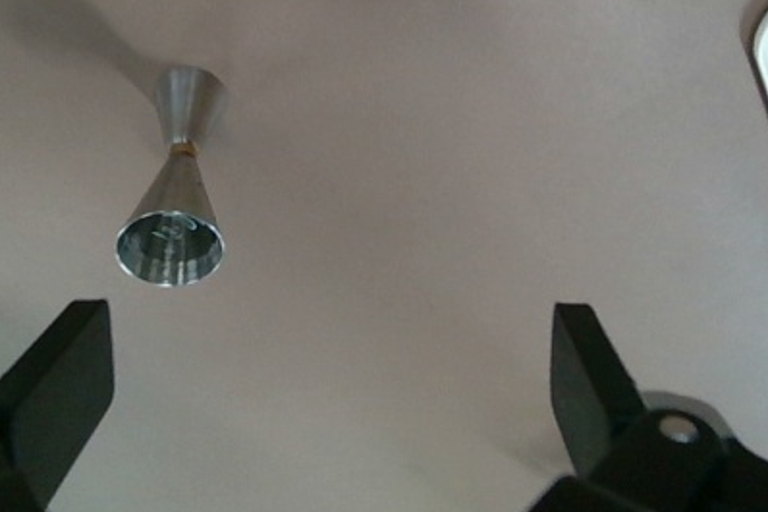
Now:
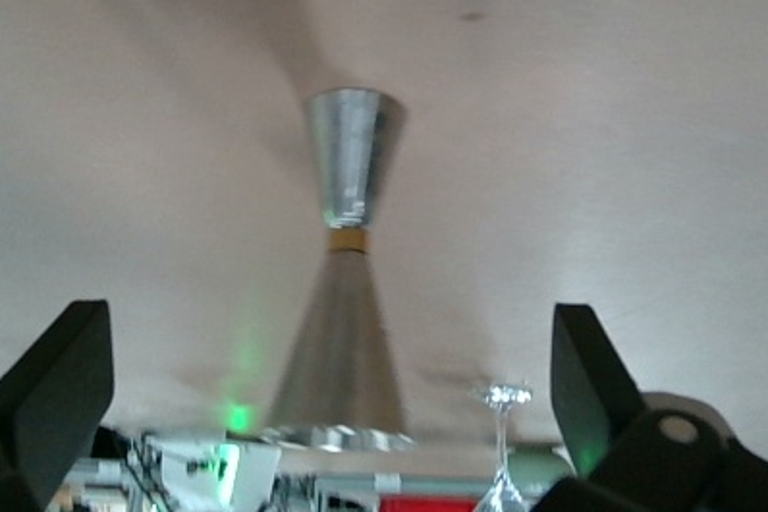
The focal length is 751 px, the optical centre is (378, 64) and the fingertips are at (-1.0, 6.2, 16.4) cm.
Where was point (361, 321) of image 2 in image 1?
[201, 199]
